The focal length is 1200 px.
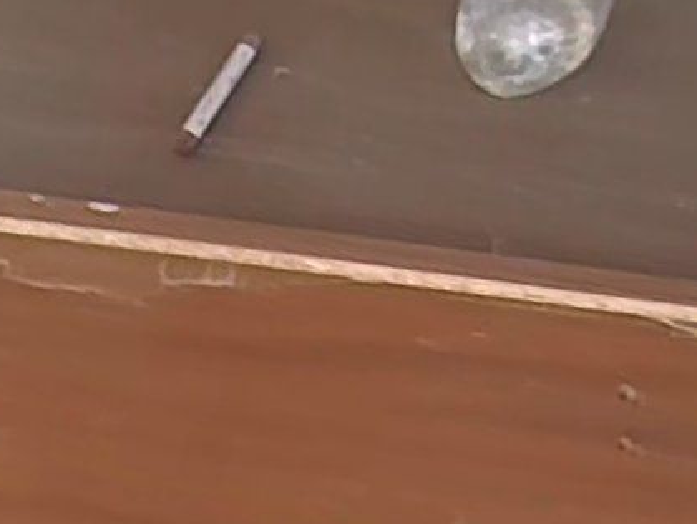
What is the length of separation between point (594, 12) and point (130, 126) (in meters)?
0.32

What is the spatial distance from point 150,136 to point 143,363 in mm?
180

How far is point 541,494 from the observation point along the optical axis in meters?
0.69

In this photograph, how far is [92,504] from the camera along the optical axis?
685 millimetres

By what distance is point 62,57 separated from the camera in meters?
0.85

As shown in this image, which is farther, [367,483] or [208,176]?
[208,176]

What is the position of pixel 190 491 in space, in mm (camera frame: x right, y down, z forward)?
(-92, 134, 695)

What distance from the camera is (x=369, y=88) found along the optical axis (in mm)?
854

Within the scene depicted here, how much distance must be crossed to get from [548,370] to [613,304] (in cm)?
6.4

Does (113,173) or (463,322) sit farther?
(113,173)

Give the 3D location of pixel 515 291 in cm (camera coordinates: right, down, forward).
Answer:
(10.2, 1.8, 73.4)

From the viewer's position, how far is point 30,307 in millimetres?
707

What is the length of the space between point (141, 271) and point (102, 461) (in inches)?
4.52

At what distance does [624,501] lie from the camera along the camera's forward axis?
2.256ft

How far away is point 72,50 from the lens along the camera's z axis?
2.803 feet

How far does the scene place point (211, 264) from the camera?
724 millimetres

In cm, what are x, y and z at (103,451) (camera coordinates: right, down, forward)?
(-14.2, 11.0, 69.4)

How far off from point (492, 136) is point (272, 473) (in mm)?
299

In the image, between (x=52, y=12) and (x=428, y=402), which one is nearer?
(x=428, y=402)

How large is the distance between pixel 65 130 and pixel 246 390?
0.781ft

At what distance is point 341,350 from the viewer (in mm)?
718
